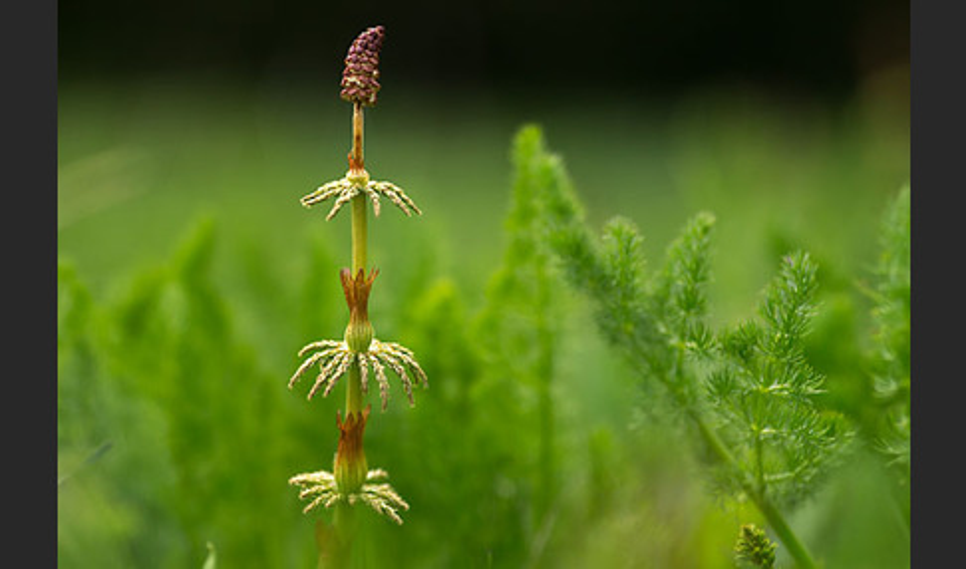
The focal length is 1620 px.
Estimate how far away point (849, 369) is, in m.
0.678
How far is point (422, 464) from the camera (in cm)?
68.0
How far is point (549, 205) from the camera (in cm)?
58.9
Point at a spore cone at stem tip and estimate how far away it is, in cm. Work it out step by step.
Pixel: (362, 68)
Opposite edges: (356, 102), (374, 26)
Span in pixels = √((374 - 356)² + (102 - 26)²) = 78 px
Real span ≈ 2.2 cm
Distance from the camera = focal length × real span / span in pixels = 1620 × 2.2 / 78 = 45.7 cm
